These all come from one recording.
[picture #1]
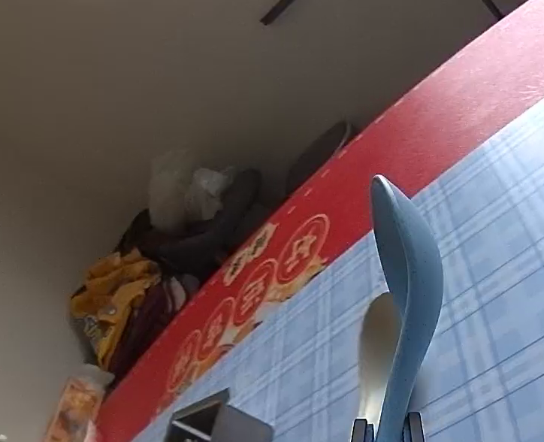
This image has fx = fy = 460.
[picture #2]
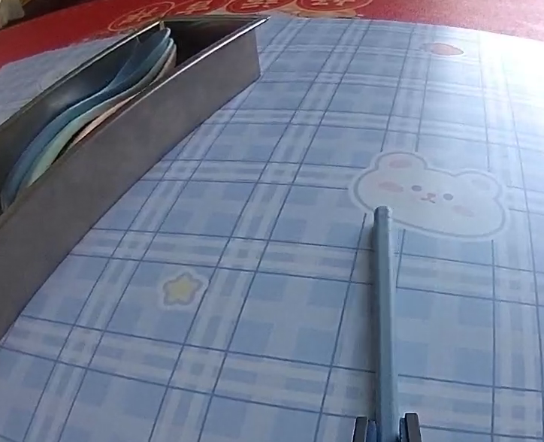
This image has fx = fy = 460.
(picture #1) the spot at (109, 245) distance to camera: 1.365 m
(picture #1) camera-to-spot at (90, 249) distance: 1.313 m
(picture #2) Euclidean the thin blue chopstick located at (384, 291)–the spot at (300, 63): 0.204 m
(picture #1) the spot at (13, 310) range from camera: 1.030 m
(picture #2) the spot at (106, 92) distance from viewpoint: 0.263 m
